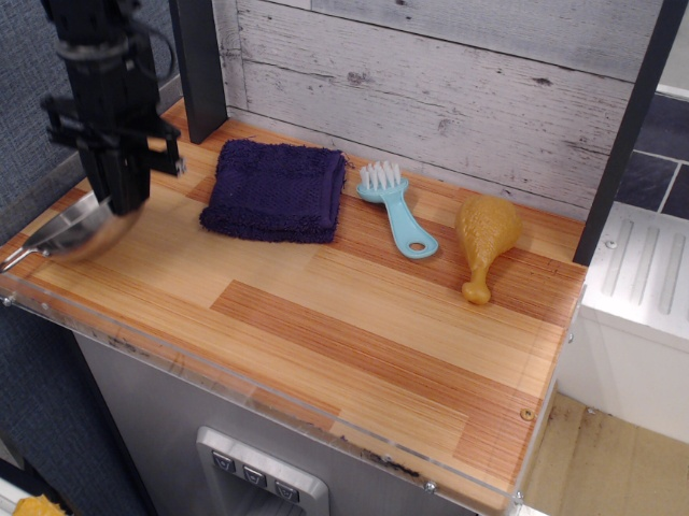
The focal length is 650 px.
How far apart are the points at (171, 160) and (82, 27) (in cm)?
8.6
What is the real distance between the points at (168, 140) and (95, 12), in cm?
7.8
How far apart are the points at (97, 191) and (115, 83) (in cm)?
7.9
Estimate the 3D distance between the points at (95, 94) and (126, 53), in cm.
3.0
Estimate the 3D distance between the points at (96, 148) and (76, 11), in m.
0.086
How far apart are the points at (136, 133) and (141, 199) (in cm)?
6.2
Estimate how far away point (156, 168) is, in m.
0.402
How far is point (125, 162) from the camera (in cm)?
40.0
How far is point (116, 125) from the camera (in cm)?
39.1
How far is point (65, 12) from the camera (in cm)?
35.4
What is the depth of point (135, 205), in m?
0.434
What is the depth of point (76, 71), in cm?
37.7
